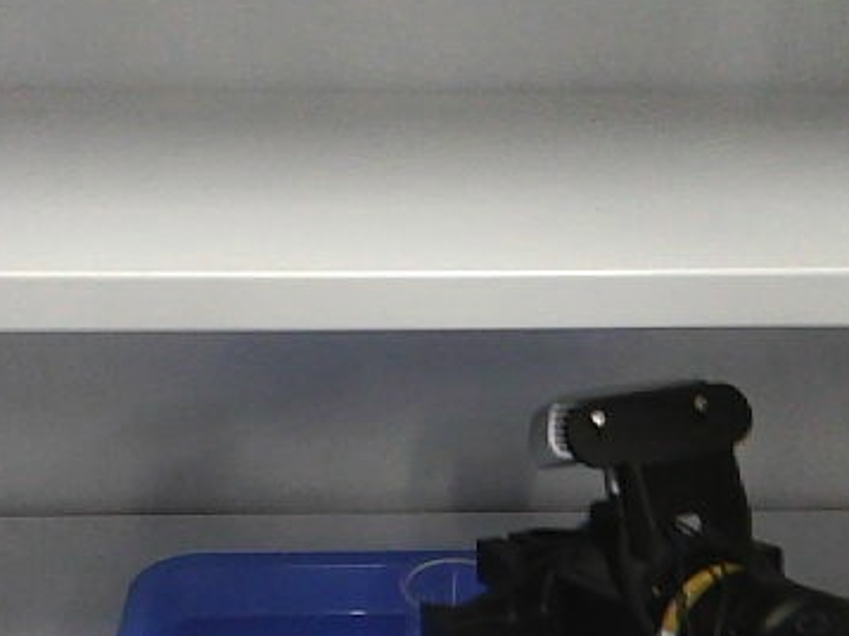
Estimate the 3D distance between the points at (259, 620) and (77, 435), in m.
0.200
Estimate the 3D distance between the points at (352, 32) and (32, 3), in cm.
18.4
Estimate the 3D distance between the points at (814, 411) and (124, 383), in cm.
46.5
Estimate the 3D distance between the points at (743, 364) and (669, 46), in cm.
21.0
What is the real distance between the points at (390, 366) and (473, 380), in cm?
5.6
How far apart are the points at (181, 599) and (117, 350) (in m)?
0.182
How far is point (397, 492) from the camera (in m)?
0.810
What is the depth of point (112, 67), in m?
0.683
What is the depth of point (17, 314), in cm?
36.3
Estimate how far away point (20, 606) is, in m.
0.698
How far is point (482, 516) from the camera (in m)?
0.807
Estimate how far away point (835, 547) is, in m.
0.764
